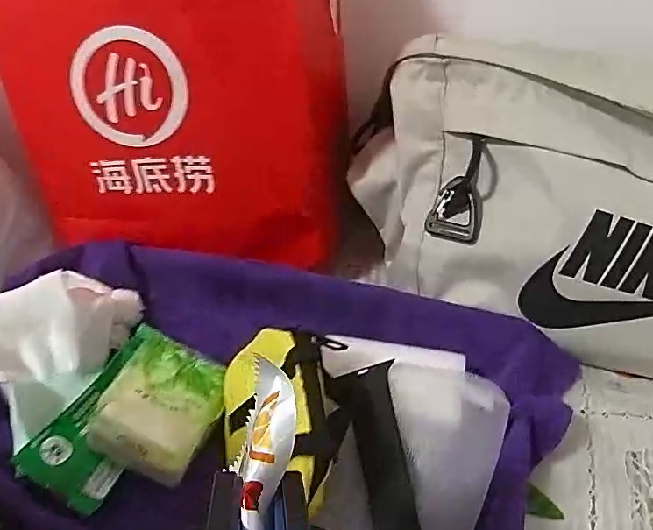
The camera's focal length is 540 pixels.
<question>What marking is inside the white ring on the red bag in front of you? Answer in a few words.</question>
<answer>The word "Hi" in white</answer>
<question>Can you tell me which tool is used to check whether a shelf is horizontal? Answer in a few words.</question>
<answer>A spirit level</answer>
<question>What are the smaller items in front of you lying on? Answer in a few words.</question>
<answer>A purple cloth</answer>
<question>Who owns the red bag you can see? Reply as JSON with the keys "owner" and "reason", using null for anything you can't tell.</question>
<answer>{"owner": null, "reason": "A photo of the bag can't show who owns it."}</answer>
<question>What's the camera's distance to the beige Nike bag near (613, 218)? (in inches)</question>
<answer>10.9</answer>
